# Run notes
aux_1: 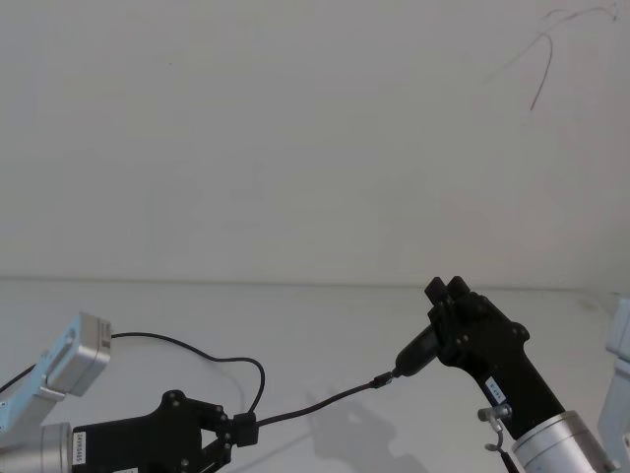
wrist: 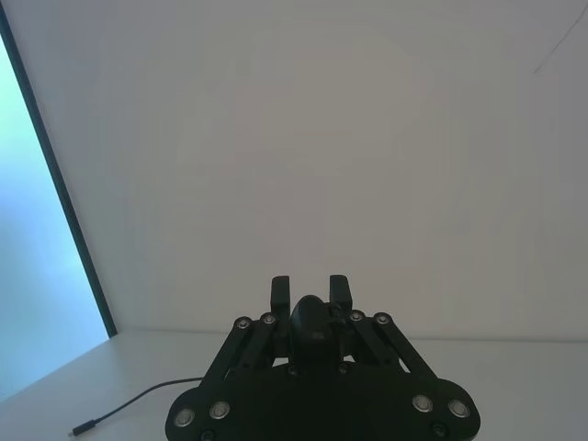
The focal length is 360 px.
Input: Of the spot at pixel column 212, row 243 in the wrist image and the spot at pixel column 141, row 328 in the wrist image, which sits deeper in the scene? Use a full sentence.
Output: Of the spot at pixel column 212, row 243 in the wrist image and the spot at pixel column 141, row 328 in the wrist image, the one farther from the camera is the spot at pixel column 141, row 328 in the wrist image.
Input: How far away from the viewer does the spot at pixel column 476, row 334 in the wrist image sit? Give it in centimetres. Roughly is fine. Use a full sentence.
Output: As far as I can tell, the spot at pixel column 476, row 334 in the wrist image is 55 centimeters from the camera.
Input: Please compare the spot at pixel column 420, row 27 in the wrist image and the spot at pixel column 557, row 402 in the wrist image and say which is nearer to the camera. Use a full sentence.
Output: When the spot at pixel column 420, row 27 in the wrist image and the spot at pixel column 557, row 402 in the wrist image are compared by distance to the camera, the closer is the spot at pixel column 557, row 402 in the wrist image.
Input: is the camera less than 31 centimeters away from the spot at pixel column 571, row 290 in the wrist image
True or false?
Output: false
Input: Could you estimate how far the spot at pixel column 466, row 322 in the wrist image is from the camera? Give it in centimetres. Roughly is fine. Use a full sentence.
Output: The spot at pixel column 466, row 322 in the wrist image sits 56 centimeters from the camera.
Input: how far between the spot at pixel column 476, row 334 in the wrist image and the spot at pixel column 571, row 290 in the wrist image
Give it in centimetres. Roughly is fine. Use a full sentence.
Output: The direct distance between the spot at pixel column 476, row 334 in the wrist image and the spot at pixel column 571, row 290 in the wrist image works out to 14 centimeters.
